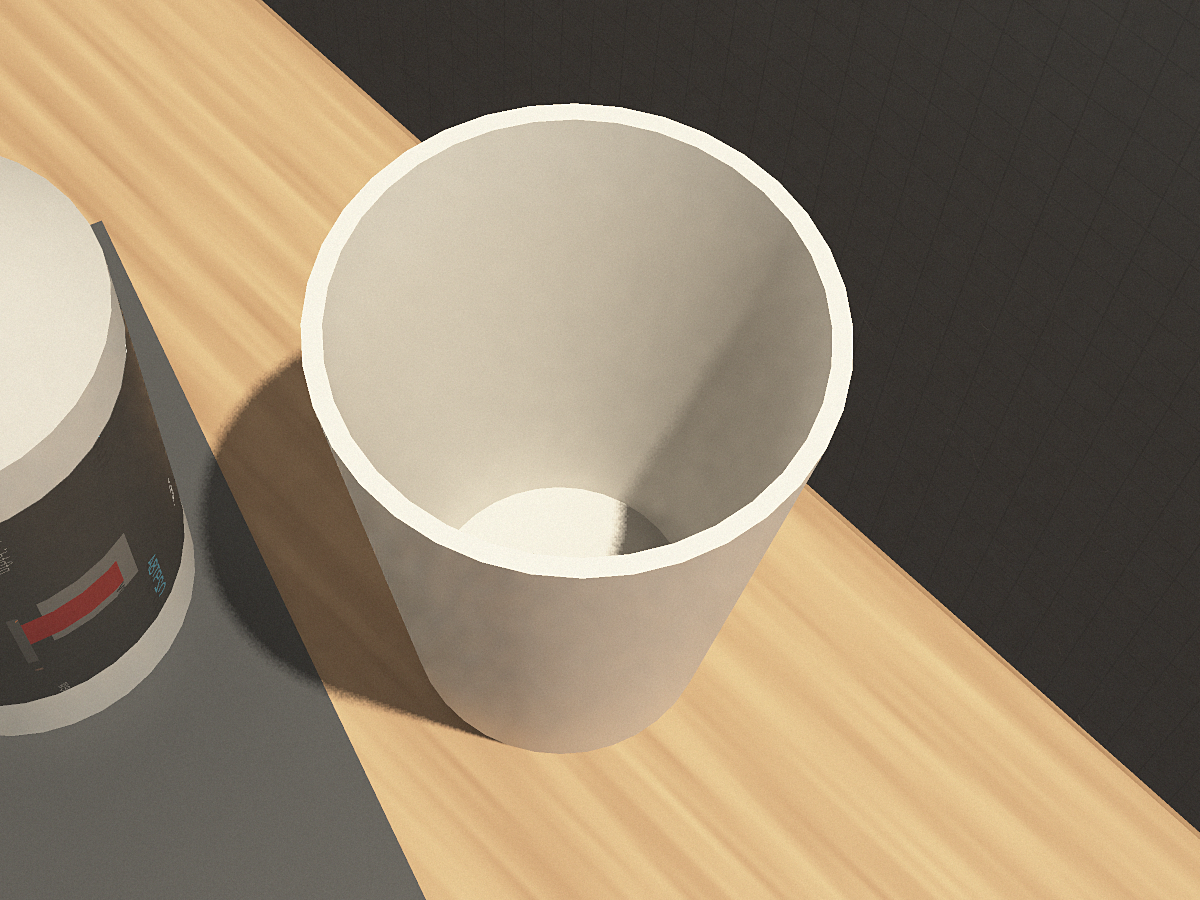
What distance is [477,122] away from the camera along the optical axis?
304mm

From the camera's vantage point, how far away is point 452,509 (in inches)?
14.77

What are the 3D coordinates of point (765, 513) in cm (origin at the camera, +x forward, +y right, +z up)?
(27.6, 2.2, -0.9)

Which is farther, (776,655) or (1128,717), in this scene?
(1128,717)

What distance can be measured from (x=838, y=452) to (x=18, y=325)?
1.631 ft

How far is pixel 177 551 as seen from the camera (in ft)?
1.182

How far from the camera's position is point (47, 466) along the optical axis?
0.294 meters

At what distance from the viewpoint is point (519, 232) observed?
32.4 centimetres

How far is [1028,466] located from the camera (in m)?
0.656

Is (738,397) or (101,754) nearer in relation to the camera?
(738,397)

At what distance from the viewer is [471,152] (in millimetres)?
305

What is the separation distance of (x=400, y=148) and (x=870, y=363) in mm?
297

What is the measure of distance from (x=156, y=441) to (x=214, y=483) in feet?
0.168

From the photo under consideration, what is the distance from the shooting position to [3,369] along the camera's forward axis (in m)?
0.281

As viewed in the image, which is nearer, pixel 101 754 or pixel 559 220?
pixel 559 220

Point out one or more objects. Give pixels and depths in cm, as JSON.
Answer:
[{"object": "cup", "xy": [573, 403], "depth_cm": 36.5}]

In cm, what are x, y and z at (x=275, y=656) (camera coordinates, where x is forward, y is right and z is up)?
(37.2, -6.0, -3.8)

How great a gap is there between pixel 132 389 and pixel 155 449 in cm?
2.3
